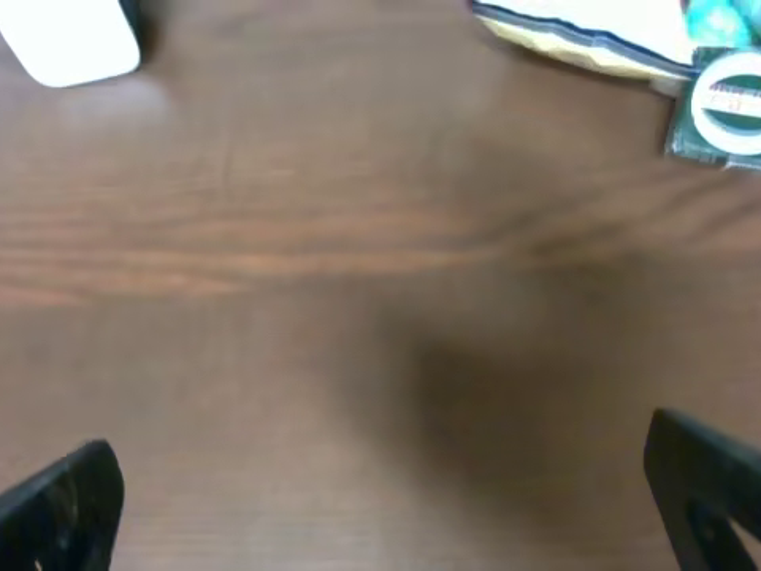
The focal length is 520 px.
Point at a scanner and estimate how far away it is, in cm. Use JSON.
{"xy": [65, 38], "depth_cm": 37.3}
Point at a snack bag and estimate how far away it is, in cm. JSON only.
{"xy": [579, 32], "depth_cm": 28.9}
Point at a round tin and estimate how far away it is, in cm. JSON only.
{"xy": [749, 108], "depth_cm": 27.3}
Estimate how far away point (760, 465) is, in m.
0.067
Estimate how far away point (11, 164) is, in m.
0.368
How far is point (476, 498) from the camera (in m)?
0.228
